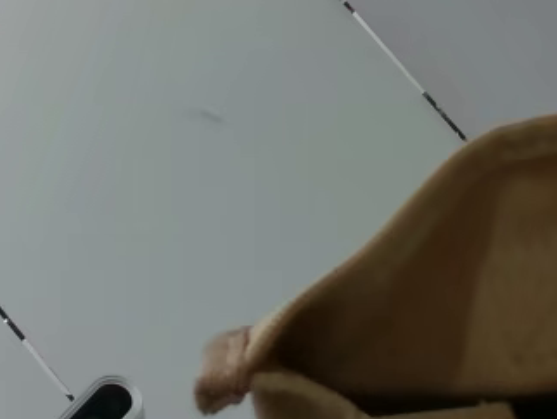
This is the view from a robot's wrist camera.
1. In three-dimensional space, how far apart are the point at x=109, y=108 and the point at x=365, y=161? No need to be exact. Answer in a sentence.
My estimate is 23 cm.
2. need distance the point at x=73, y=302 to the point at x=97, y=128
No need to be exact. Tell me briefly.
About 15 cm.
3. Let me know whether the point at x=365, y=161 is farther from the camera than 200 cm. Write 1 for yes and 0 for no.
0
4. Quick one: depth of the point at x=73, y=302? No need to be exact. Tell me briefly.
Approximately 84 cm.
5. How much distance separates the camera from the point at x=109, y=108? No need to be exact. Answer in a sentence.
The camera is 89 cm from the point at x=109, y=108.
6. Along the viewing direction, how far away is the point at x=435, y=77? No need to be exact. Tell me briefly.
Depth: 93 cm.
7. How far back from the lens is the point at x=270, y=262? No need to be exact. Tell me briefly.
Maybe 89 cm.
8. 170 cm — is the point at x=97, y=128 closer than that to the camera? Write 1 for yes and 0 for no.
1
